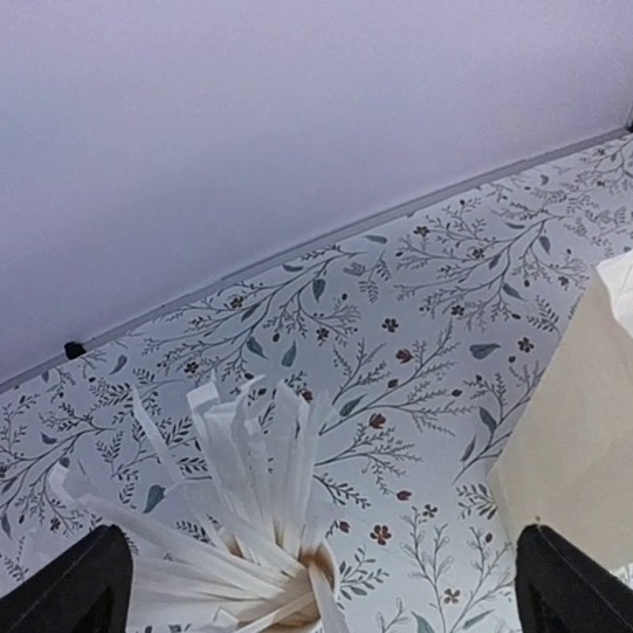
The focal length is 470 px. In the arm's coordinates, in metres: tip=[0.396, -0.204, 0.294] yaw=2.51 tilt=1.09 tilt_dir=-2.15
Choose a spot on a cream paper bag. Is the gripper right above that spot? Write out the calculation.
Cream paper bag: at (606, 462)
Spot straight below the gripper: (363, 604)
Gap right in the picture ≈ 0.121 m
Gap up in the picture ≈ 0.041 m
Picture right, in the arm's axes = (cos(yaw), sin(yaw)) = (cos(2.51), sin(2.51)) = (-0.807, 0.590)
Picture up, in the arm's axes = (-sin(yaw), cos(yaw)) = (-0.590, -0.807)
Move = gap right * picture right + gap up * picture up = 0.121 * (-0.807, 0.590) + 0.041 * (-0.590, -0.807) = (-0.122, 0.038) m
New position = tip + move = (0.396, -0.204) + (-0.122, 0.038) = (0.274, -0.166) m
Distance to move = sqrt((-0.122)^2 + 0.038^2) = 0.128 m
Lined up (within 0.02 m)? 0.128 >= 0.02, so no
